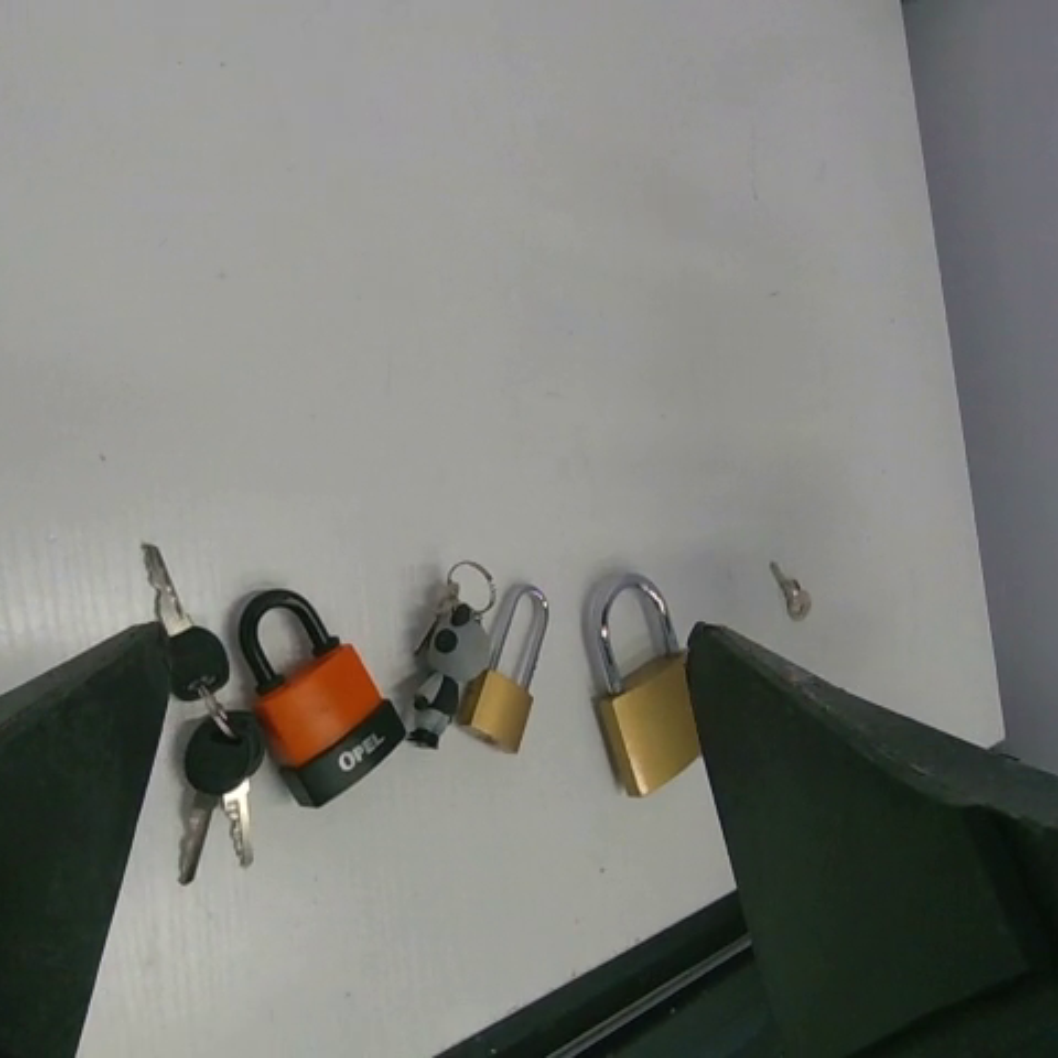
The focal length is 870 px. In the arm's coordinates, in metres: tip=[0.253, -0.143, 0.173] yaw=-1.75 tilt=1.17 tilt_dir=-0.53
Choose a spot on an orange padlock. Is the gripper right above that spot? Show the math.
Orange padlock: pixel (331, 726)
Where the gripper would land: (112, 658)
Gap right in the image: about 0.068 m
Gap up in the image: about -0.022 m
Image right, in the arm's axes = (cos(yaw), sin(yaw)) = (cos(-1.75), sin(-1.75)) = (-0.178, -0.984)
Image up, in the arm's axes = (-sin(yaw), cos(yaw)) = (0.984, -0.178)
Move = gap right * image right + gap up * image up = 0.068 * (-0.178, -0.984) + (-0.022) * (0.984, -0.178) = (-0.034, -0.063) m
New position = tip + move = (0.253, -0.143) + (-0.034, -0.063) = (0.219, -0.206) m
Distance to move = sqrt((-0.034)^2 + (-0.063)^2) = 0.072 m
Lined up (within 0.02 m)? 0.072 >= 0.02, so no
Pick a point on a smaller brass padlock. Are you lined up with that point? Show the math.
Smaller brass padlock: pixel (499, 699)
Where the gripper would land: (112, 658)
Gap right in the image: about 0.155 m
Gap up in the image: about -0.015 m
Image right, in the arm's axes = (cos(yaw), sin(yaw)) = (cos(-1.75), sin(-1.75)) = (-0.178, -0.984)
Image up, in the arm's axes = (-sin(yaw), cos(yaw)) = (0.984, -0.178)
Move = gap right * image right + gap up * image up = 0.155 * (-0.178, -0.984) + (-0.015) * (0.984, -0.178) = (-0.042, -0.150) m
New position = tip + move = (0.253, -0.143) + (-0.042, -0.150) = (0.211, -0.293) m
Distance to move = sqrt((-0.042)^2 + (-0.150)^2) = 0.156 m
Lined up (within 0.02 m)? 0.156 >= 0.02, so no
